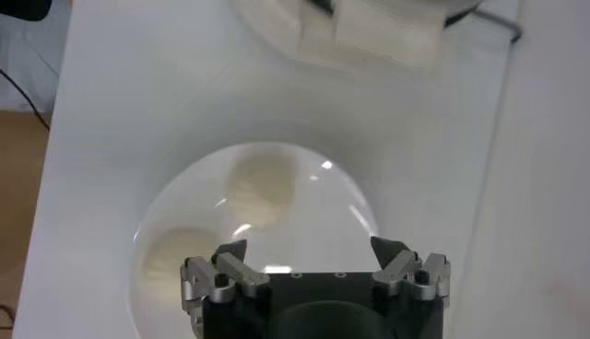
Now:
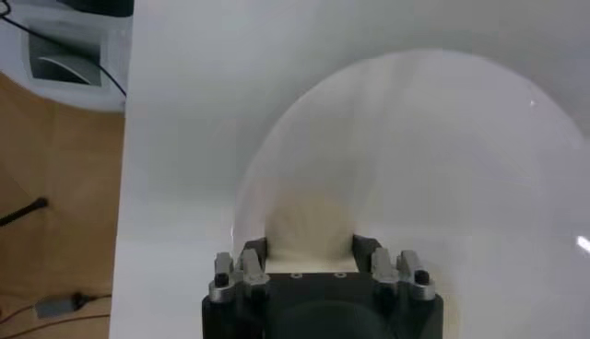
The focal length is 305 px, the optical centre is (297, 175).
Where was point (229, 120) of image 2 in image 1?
[133, 173]
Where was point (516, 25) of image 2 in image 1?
[340, 124]
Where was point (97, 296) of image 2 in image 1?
out of view
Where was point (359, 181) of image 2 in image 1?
[228, 221]
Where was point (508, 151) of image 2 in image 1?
[329, 206]
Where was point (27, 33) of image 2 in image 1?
out of view
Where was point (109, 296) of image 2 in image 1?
out of view
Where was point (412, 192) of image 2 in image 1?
[266, 230]
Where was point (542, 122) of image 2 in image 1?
[347, 190]
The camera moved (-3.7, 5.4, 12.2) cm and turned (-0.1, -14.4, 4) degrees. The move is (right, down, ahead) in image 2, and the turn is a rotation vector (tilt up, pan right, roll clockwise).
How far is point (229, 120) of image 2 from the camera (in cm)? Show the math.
Same point in image 1: (133, 173)
Lens distortion: small
Without the rotation = (133, 173) rotated by (0.1, 14.4, -4) degrees = (222, 181)
Shift in y = 181 − 120 = 61 px
Pixels from centre = 181 − 175 = 6 px
Depth = (focal length × move down − pixels from centre × move ahead) ÷ shift = (305 × 5.4 − 6 × 12.2) ÷ 61 = (1647 − 73.2) ÷ 61 = 1573.8 ÷ 61 = 25.8 cm
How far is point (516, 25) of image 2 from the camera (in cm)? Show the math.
Same point in image 1: (340, 124)
Lens distortion: small
Without the rotation = (340, 124) rotated by (0.1, 14.4, -4) degrees = (419, 114)
Shift in x = 419 − 516 = -97 px
Pixels from centre = 419 − 297 = 122 px
Depth = (focal length × move right − pixels from centre × move ahead) ÷ shift = (305 × (-3.7) − 122 × 12.2) ÷ (-97) = (-1128.5 − 1488.4) ÷ (-97) = -2616.9 ÷ (-97) = 27.0 cm
